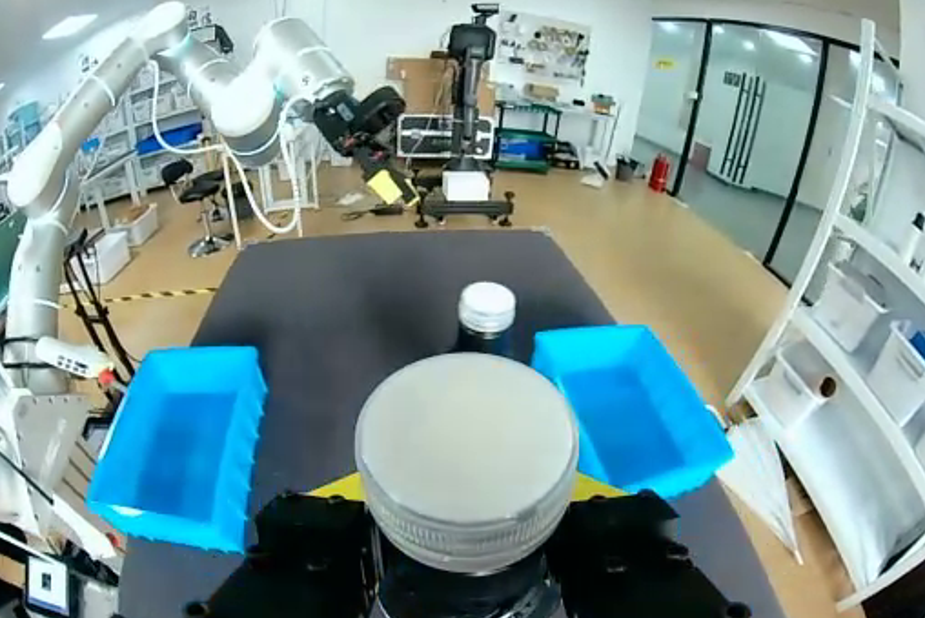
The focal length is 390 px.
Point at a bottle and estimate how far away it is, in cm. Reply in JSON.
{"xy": [483, 303], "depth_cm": 27.9}
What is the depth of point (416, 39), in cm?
323.0
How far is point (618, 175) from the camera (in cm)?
403.9
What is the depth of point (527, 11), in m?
3.23
